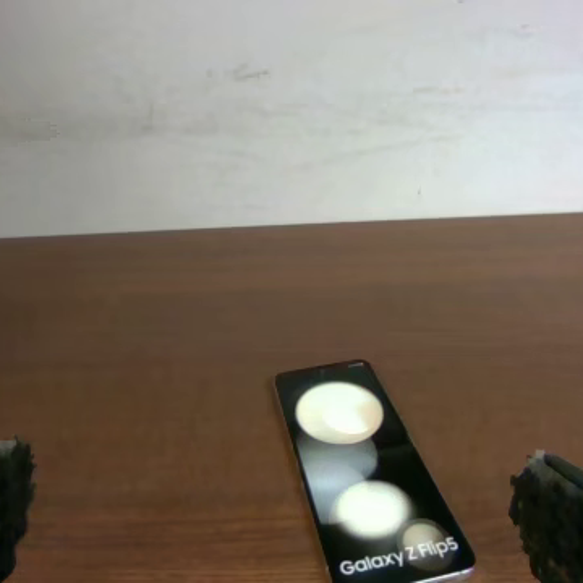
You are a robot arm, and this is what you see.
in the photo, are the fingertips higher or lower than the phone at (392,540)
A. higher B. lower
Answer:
A
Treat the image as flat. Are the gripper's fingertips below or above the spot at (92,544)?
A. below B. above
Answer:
B
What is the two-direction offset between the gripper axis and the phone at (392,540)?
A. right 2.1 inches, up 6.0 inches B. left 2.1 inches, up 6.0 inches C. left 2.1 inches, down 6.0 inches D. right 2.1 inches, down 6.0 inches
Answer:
D
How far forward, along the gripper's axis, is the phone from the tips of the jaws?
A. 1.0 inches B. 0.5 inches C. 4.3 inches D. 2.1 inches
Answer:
C
